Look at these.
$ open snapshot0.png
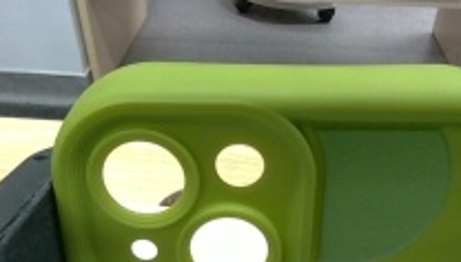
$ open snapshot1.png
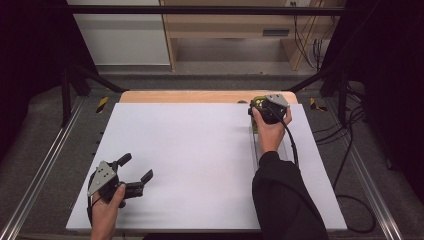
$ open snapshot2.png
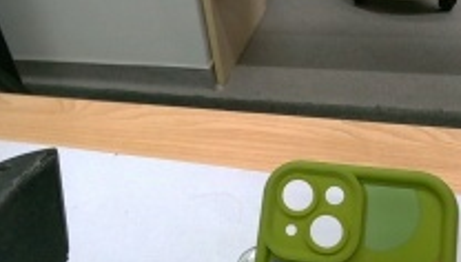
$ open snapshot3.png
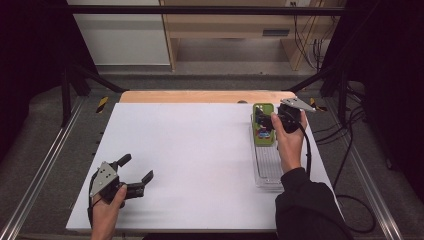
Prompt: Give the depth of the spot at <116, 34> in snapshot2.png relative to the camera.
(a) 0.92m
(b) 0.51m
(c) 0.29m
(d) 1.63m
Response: d

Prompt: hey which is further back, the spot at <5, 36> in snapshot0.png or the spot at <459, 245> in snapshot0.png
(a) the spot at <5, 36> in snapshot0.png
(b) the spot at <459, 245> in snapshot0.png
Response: a

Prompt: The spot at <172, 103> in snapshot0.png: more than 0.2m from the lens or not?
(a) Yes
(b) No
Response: b

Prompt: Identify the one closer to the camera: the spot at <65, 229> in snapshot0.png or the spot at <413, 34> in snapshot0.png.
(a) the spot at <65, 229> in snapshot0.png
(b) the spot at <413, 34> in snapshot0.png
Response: a

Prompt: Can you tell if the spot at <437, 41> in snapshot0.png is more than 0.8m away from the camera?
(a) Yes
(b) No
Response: a

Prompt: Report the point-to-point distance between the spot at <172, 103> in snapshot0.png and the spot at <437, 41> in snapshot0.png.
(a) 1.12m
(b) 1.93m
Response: b

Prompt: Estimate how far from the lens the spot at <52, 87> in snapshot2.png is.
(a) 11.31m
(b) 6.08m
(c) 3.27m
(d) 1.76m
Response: d

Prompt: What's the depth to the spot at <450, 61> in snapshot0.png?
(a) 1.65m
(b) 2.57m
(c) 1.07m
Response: a

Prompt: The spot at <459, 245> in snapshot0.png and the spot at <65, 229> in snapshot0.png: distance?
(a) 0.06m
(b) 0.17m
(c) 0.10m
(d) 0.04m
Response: a

